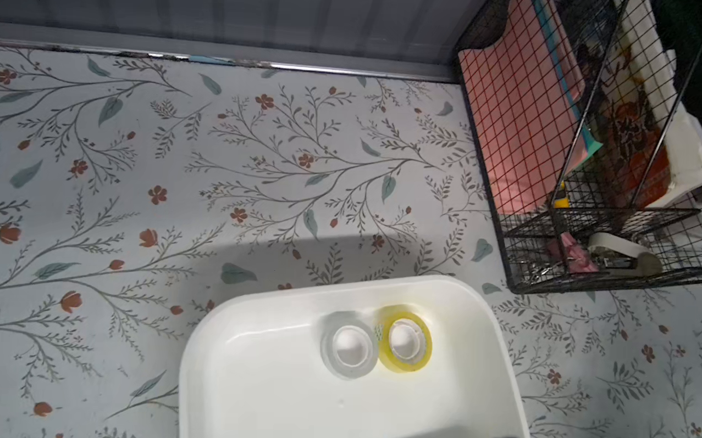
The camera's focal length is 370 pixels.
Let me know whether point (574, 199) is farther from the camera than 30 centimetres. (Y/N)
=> Y
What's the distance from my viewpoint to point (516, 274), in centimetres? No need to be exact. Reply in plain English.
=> From the lens, point (516, 274) is about 41 centimetres away.
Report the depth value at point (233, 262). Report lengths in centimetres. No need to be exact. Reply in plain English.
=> Point (233, 262) sits 32 centimetres from the camera.
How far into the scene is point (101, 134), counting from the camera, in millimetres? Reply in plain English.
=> Looking through the camera, point (101, 134) is about 324 millimetres away.
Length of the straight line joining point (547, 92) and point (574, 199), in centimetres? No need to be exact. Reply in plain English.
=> distance from point (547, 92) to point (574, 199) is roughly 16 centimetres
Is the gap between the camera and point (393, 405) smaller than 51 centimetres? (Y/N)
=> Y
